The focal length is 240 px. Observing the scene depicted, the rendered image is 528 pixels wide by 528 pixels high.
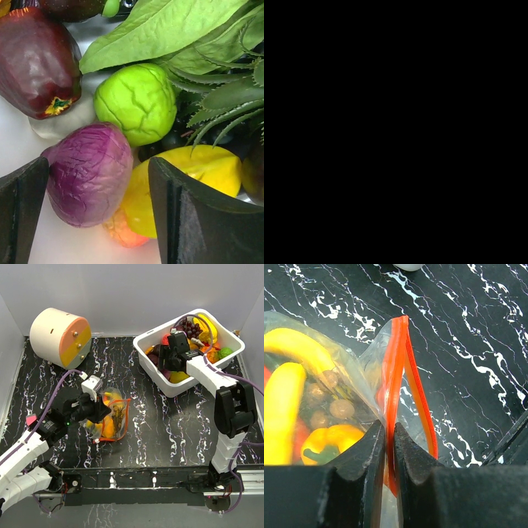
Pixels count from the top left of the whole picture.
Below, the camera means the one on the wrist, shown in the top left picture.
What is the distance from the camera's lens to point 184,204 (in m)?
0.09

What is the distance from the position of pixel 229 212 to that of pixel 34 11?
0.17 meters

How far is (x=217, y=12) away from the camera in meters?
0.17

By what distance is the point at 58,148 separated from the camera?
14.5 cm

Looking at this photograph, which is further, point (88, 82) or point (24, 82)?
point (88, 82)

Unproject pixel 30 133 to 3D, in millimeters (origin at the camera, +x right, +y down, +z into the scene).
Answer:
(-89, 1, 200)

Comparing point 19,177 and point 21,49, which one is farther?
point 21,49

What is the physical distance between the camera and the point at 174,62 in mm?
189

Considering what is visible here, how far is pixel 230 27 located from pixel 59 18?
119mm

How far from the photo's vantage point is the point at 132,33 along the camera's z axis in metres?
0.17

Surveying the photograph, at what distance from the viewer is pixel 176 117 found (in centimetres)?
21.3

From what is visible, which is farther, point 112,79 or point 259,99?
point 112,79

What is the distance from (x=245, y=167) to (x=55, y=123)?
0.480ft

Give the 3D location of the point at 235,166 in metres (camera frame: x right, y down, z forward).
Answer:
(0.071, 0.024, 0.172)

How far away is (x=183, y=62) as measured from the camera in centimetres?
18.9

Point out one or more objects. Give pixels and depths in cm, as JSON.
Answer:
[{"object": "purple onion", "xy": [89, 184], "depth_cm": 13.5}]

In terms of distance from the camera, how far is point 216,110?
0.536 feet

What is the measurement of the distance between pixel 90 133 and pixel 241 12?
0.433ft
